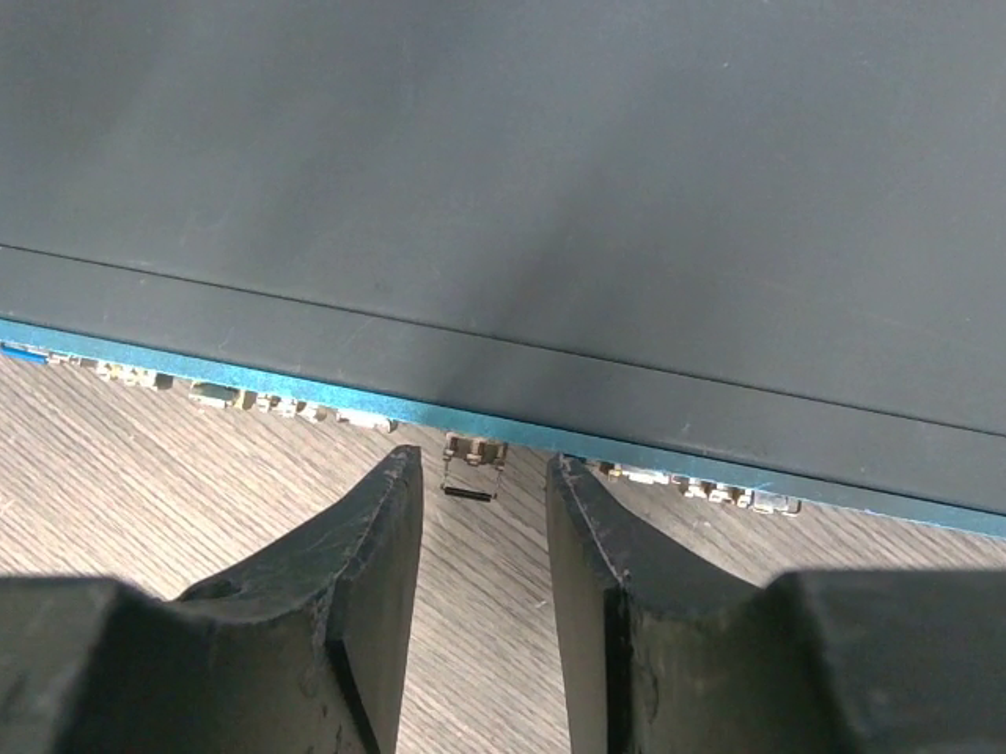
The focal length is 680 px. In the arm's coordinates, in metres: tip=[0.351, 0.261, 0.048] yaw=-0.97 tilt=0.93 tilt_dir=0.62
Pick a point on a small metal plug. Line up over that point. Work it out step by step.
Small metal plug: pixel (473, 457)
Where the gripper would land: (482, 466)
Offset right in the image ≈ -0.001 m
Offset up in the image ≈ 0.002 m
Image right, in the arm's axes = (cos(yaw), sin(yaw)) = (cos(-0.97), sin(-0.97)) = (0.565, -0.825)
Image up, in the arm's axes = (-sin(yaw), cos(yaw)) = (0.825, 0.565)
Move = offset right × image right + offset up × image up = -0.001 × (0.565, -0.825) + 0.002 × (0.825, 0.565) = (0.001, 0.002) m
Goal = tip + move = (0.351, 0.261) + (0.001, 0.002) = (0.352, 0.263) m
Distance to move = √(0.001² + 0.002²) = 0.002 m
Already lined up (within 0.02 m)? 0.002 < 0.02, so yes
